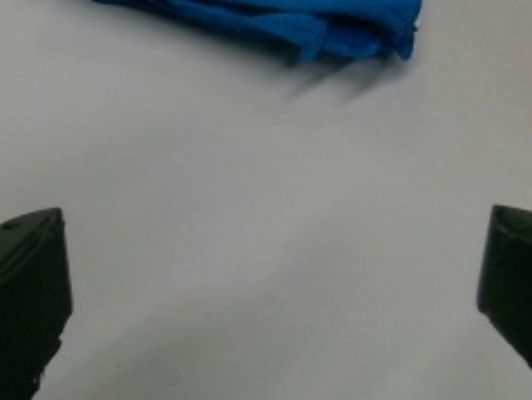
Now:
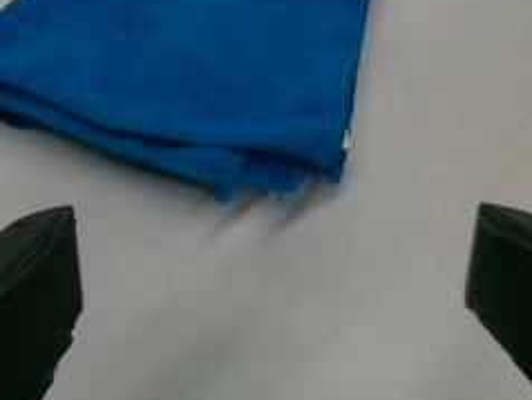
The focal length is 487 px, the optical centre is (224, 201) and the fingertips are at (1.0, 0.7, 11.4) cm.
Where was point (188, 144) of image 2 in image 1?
[274, 10]
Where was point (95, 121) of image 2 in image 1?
out of view
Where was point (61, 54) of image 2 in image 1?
out of view
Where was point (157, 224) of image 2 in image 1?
[240, 85]
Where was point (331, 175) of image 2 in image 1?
[403, 51]
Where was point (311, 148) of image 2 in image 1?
[391, 14]
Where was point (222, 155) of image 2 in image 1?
[306, 20]
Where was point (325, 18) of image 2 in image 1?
out of view
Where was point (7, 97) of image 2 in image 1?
out of view
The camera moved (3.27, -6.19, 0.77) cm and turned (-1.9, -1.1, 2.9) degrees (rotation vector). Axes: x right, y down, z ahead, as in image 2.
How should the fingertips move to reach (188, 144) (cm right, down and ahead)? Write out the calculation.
In image 1: (274, 10)
Lens distortion: small
Without the rotation = (274, 10) rotated by (1.9, 1.1, -2.9) degrees = (274, -12)
Shift in y = -12 - 144 = -156 px
Pixels from centre = -12 - 201 = -213 px
Depth = (focal length * move down - pixels from centre * move ahead) / shift = (487 * (-6.19) - (-213) * 0.77) / (-156) = (-3014.53 - (-164.01)) / (-156) = -2850.52 / (-156) = 18.3 cm
Right of the camera = (x - centre x) * depth / focal length = (188 - 224) * 18.3 / 487 = -1.4 cm
Down from the camera = (y - centre y) * depth / focal length = (144 - 201) * 18.3 / 487 = -2.1 cm
From the fingertips = (right, down, depth) - fingertips = (-1.4, -2.1, 18.3) - (1.0, 0.7, 11.4) = (-2.4, -2.8, 6.9) cm
Would the fingertips close on that exact spot? no
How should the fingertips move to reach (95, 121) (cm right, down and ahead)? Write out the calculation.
In image 1: out of view, so can't triangulate
Depth ~ 18.5 cm
Right of the camera = (x - centre x) * depth / focal length = (95 - 224) * 18.5 / 487 = -4.9 cm
Down from the camera = (y - centre y) * depth / focal length = (121 - 201) * 18.5 / 487 = -3.0 cm
From the fingertips = (right, down, depth) - fingertips = (-4.9, -3.0, 18.5) - (1.0, 0.7, 11.4) = (-5.9, -3.7, 7.1) cm
Would the fingertips close on that exact spot? no
